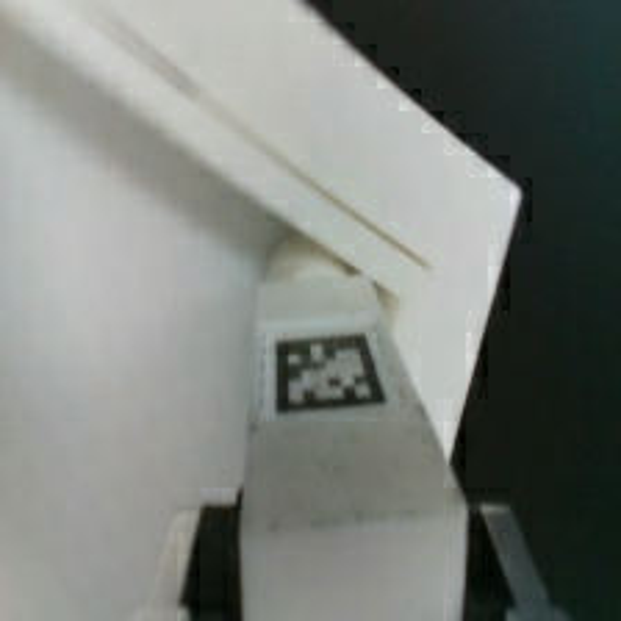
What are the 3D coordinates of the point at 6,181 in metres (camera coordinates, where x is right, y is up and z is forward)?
(-0.090, 0.020, 0.129)

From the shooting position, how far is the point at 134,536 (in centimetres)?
15.3

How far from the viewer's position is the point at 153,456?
149 mm

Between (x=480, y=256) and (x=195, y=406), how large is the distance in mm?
95

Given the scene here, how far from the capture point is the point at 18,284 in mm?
134

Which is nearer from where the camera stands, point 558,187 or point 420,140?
point 420,140

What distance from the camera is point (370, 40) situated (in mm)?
138

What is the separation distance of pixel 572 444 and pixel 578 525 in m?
0.022

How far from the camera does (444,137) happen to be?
0.118 m

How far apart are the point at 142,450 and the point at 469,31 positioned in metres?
0.133

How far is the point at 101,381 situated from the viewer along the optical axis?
0.142 metres

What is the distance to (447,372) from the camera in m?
0.129

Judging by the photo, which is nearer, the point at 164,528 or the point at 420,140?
the point at 420,140

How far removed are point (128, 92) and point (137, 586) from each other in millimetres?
101

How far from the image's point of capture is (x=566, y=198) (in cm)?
15.7

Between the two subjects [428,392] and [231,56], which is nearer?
[231,56]

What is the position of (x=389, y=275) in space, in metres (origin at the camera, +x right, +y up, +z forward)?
(0.021, 0.005, 0.122)

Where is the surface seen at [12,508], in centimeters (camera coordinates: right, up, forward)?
(-10.0, -3.8, 14.5)

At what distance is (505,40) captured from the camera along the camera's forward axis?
14.5cm

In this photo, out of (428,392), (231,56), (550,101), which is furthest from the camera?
(550,101)

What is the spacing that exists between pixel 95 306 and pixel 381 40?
102mm

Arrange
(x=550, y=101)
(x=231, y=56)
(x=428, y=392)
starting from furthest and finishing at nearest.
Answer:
(x=550, y=101) > (x=428, y=392) > (x=231, y=56)

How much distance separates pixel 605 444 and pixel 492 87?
0.324ft
